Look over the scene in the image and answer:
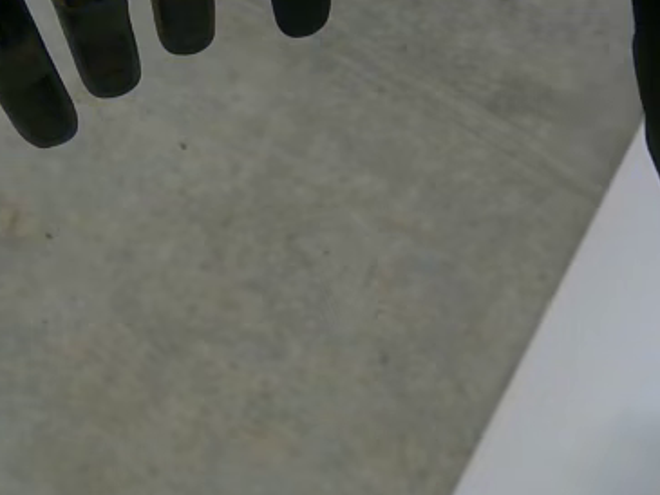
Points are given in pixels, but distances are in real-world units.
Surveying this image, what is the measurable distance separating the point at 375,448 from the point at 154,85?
334 mm

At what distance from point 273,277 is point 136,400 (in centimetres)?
14.2

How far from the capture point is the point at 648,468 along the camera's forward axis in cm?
37.8

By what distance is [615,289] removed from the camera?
495 mm

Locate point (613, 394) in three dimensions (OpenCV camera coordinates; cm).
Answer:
(17.5, 9.1, 43.4)

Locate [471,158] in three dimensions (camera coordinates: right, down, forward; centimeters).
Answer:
(11.4, -7.2, 58.6)

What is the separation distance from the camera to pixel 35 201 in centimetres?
54.0

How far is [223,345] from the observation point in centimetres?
54.9

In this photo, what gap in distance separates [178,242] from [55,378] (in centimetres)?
13.9

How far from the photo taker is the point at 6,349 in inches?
20.81

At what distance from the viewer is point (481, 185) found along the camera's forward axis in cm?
58.5

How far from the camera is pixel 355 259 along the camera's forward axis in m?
0.567

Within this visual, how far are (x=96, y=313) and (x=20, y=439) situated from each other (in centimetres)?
11.1

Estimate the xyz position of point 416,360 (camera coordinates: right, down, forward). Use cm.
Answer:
(7.0, 9.1, 56.7)

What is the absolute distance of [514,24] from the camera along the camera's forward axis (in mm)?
599

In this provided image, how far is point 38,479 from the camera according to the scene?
52.4 centimetres

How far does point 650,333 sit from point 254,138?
31.9cm

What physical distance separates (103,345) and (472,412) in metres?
0.297
